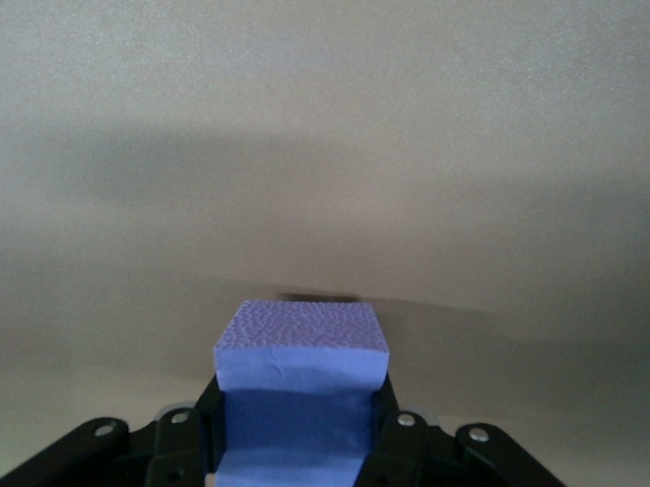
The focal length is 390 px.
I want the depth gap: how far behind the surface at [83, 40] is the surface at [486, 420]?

Looks like 37 millimeters.

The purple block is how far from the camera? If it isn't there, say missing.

It's 133 millimeters away.

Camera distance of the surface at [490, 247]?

It's roughly 183 millimeters from the lens.

